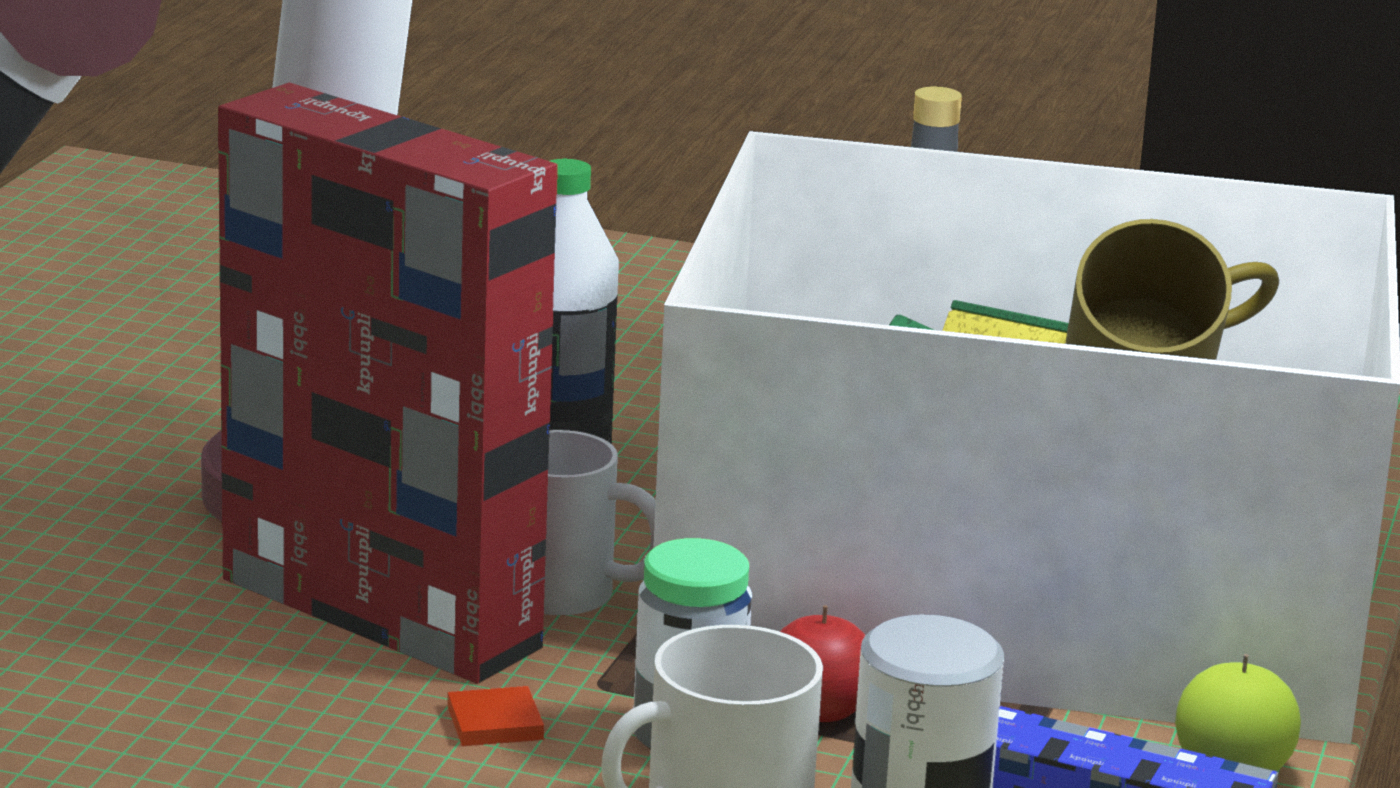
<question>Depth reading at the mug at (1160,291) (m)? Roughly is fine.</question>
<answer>~2.0 m</answer>
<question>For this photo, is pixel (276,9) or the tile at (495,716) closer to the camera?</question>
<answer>the tile at (495,716)</answer>
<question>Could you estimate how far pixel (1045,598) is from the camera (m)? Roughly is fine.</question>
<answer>~1.9 m</answer>
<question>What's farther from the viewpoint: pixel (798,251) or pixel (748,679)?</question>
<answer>pixel (798,251)</answer>
